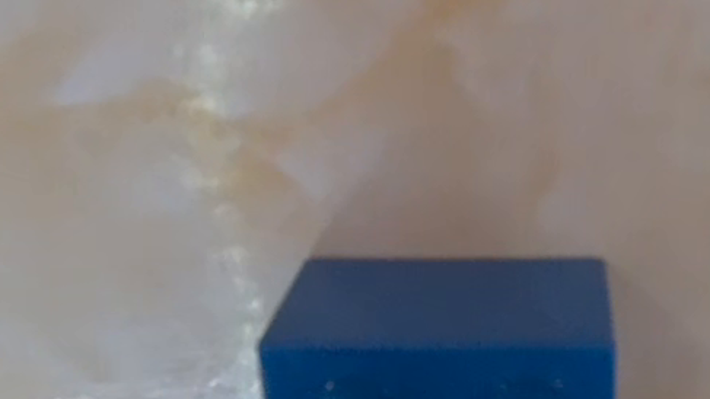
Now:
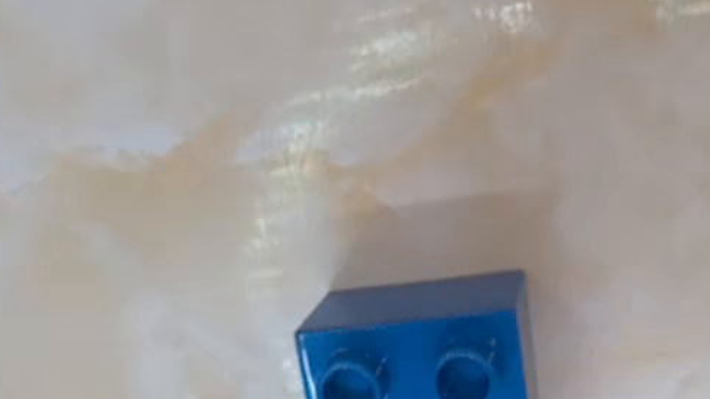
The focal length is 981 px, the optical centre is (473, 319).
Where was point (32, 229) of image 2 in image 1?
out of view
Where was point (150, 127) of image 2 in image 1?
out of view
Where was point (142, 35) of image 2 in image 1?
out of view
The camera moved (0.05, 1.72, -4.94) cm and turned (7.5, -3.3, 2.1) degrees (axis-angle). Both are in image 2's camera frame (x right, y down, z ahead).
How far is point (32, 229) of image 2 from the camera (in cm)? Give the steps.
Match in image 1: out of view, so can't triangulate
Estimated depth ≈ 16.0 cm
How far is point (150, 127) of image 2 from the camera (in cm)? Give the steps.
Match in image 1: out of view, so can't triangulate
Estimated depth ≈ 15.4 cm
